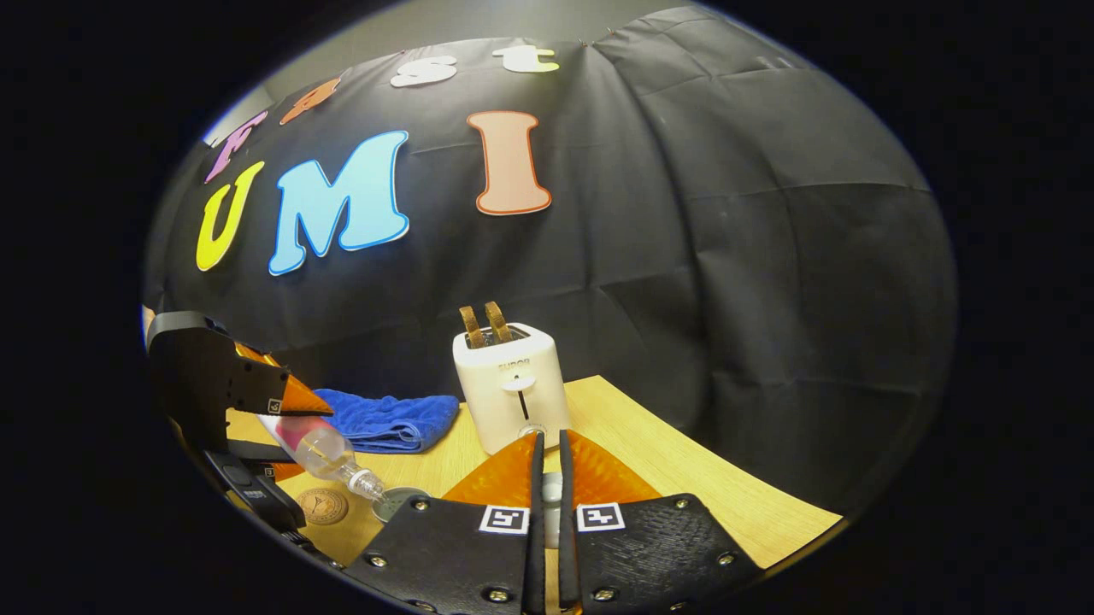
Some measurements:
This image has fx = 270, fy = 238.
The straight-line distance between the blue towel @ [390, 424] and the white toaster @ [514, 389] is 0.232 m.
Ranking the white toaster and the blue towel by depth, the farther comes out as the blue towel.
